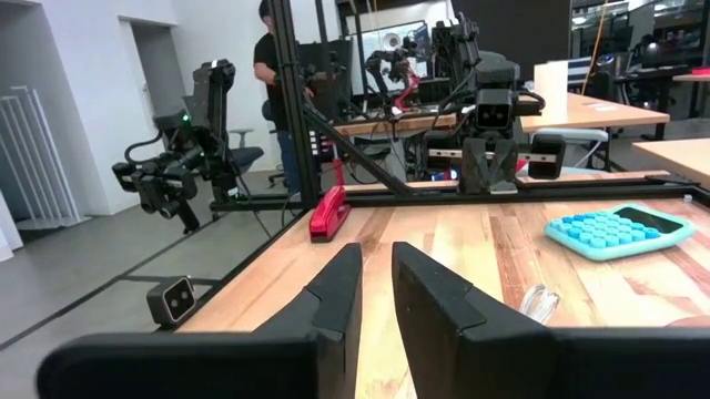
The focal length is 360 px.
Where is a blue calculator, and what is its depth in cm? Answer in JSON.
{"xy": [629, 231], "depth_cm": 48.9}
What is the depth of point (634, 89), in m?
3.893
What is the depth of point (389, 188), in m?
0.776
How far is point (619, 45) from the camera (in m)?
3.913
